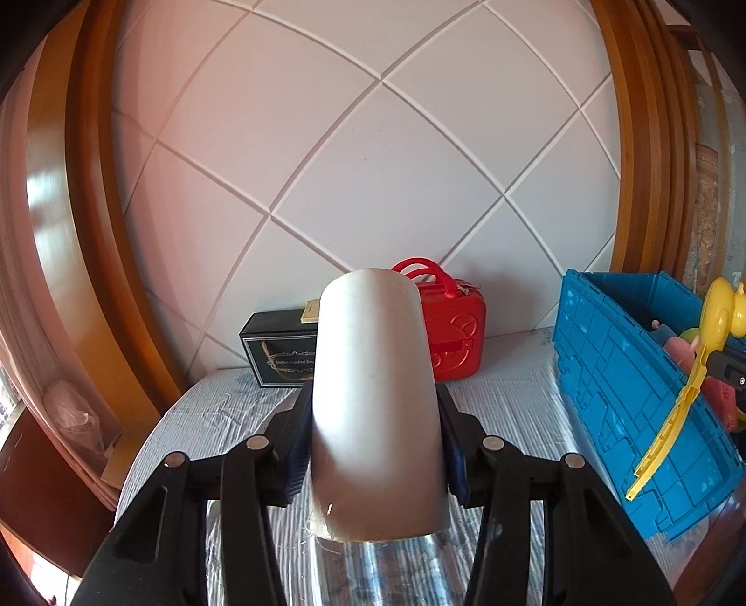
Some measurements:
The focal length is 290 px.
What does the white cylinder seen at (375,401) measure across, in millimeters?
41 mm

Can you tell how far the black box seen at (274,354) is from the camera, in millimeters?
684 mm

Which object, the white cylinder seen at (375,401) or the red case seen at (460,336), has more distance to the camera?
The red case

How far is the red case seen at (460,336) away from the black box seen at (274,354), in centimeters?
45.1 cm

